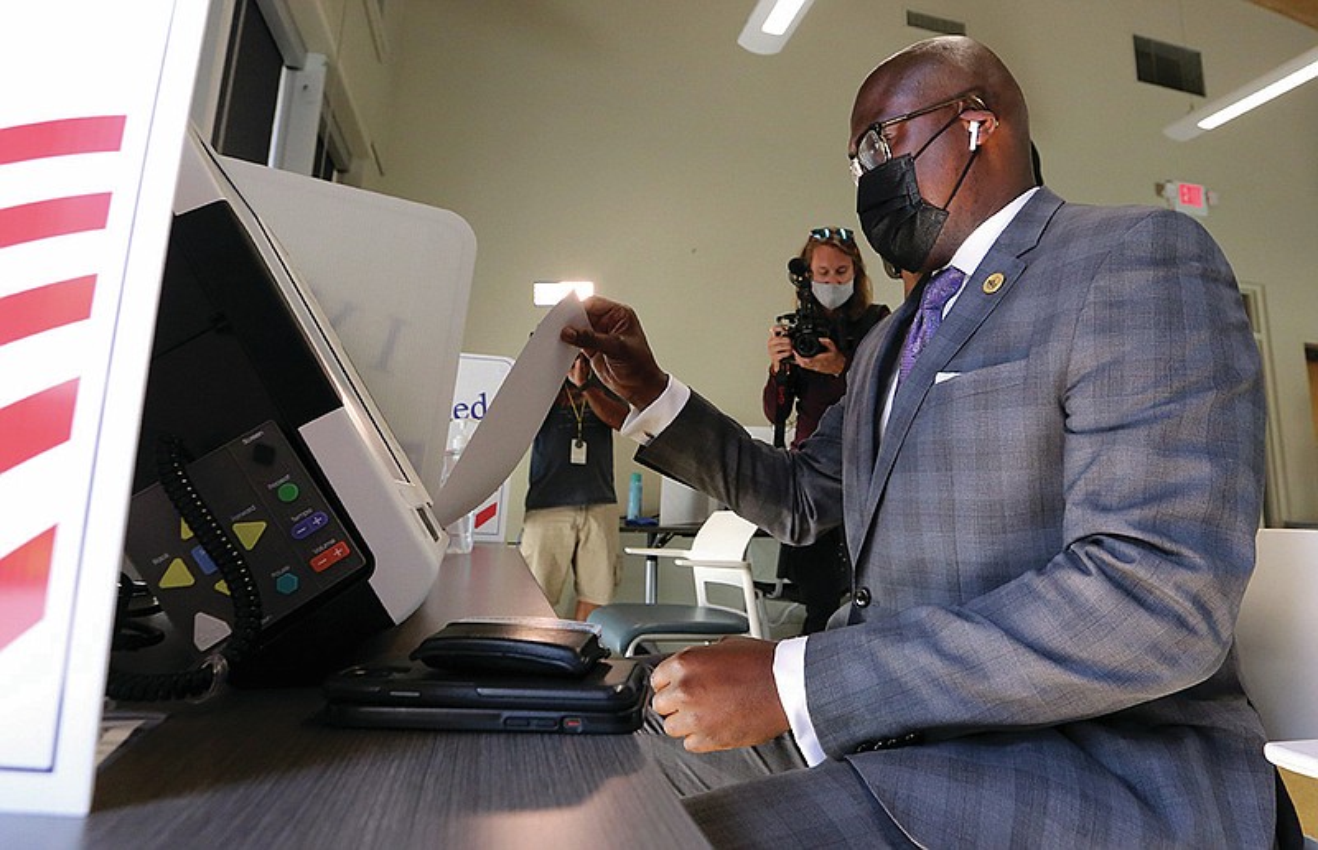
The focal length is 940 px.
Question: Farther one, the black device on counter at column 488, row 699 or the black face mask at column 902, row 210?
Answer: the black face mask

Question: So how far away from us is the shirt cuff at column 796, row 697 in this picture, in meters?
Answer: 0.596 meters

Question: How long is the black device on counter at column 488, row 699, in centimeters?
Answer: 14.0 centimeters

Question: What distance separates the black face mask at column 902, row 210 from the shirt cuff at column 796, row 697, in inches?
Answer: 21.4 inches

